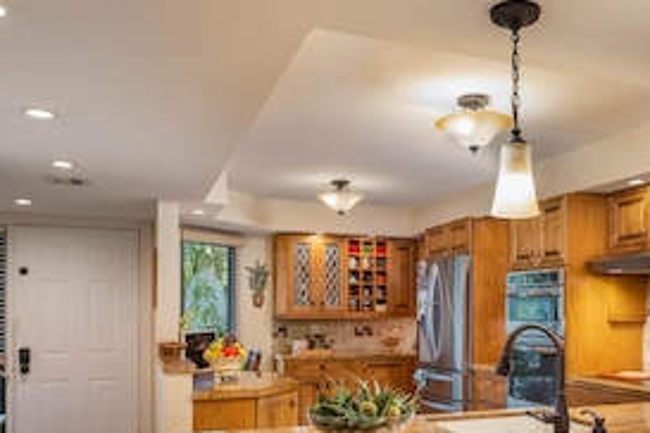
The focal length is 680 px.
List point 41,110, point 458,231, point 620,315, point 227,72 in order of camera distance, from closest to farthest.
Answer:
1. point 227,72
2. point 41,110
3. point 620,315
4. point 458,231

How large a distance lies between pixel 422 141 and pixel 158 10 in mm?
2391

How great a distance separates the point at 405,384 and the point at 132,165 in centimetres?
358

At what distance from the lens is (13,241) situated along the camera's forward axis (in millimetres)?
5677

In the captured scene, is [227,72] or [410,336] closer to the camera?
[227,72]

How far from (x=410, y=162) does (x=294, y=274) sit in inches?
79.4

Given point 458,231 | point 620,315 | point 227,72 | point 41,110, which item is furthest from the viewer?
point 458,231

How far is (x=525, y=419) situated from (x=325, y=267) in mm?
3951

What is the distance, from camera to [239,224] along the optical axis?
5.96 meters

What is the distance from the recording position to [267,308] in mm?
6342

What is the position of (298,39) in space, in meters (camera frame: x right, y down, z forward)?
(-0.05, -0.46, 1.95)

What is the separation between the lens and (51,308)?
569cm

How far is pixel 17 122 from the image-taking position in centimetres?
295

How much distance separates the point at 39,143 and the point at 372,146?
1.78m

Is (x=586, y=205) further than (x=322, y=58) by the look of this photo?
Yes

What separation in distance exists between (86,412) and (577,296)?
13.1 ft

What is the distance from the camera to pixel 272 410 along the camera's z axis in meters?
4.08

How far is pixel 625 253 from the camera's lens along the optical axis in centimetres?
386

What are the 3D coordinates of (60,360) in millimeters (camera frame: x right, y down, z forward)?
(-2050, 1180, 5663)

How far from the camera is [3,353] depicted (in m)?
5.59

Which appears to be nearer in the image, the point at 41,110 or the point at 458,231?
the point at 41,110

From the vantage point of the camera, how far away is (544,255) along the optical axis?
4.27 metres

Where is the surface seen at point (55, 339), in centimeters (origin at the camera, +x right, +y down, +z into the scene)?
(-208, 101, 568)
